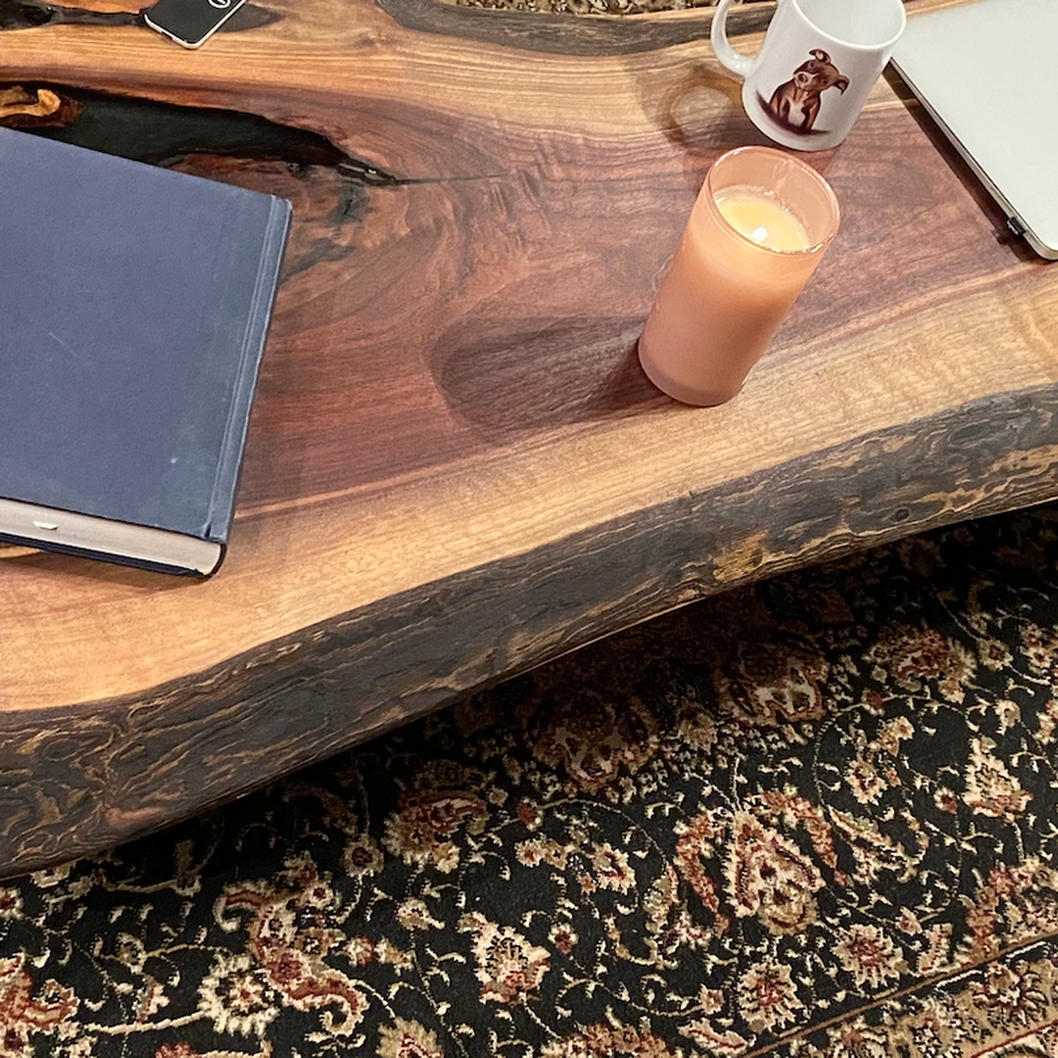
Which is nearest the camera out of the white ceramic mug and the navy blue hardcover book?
The navy blue hardcover book.
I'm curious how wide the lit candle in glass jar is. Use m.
About 0.068 meters.
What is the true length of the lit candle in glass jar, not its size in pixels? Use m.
About 0.142 meters.
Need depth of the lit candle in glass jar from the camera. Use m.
About 0.972 meters.
